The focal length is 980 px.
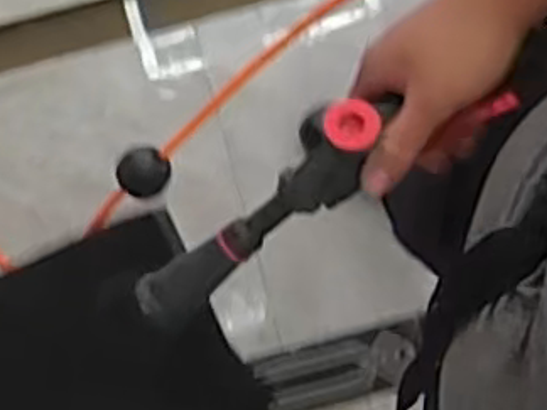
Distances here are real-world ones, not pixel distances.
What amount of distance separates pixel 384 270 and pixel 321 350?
0.512 ft

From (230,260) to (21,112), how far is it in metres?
0.92

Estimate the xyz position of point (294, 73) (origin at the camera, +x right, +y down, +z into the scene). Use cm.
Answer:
(3.0, -19.6, 147.4)

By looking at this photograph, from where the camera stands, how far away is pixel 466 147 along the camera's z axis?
0.63 m

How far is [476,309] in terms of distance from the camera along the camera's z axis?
1.584ft

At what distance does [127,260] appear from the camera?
0.82 metres

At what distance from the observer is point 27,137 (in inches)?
56.80

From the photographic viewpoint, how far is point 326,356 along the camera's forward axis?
1421 millimetres

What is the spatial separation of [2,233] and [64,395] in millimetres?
680

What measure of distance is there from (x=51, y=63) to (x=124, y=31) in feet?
0.43

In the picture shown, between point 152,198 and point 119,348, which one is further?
point 152,198

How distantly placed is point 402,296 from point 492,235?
1.01m

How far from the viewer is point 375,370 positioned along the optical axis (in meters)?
1.41

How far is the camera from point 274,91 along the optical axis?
1.47m

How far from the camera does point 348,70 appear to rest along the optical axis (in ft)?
4.89

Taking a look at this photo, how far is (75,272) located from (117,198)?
173 millimetres

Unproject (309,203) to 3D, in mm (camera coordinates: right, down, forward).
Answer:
(21, -1, 598)

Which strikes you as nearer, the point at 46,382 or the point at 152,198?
the point at 46,382

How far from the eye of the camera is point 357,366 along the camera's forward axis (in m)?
1.41

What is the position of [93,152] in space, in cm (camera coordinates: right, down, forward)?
(-26.9, -7.8, 145.4)

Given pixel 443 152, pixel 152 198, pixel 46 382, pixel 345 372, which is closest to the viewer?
pixel 443 152

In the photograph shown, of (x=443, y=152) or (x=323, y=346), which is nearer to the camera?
(x=443, y=152)

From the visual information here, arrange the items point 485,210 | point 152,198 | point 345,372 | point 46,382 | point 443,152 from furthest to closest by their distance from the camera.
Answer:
point 345,372 > point 152,198 > point 46,382 > point 443,152 > point 485,210
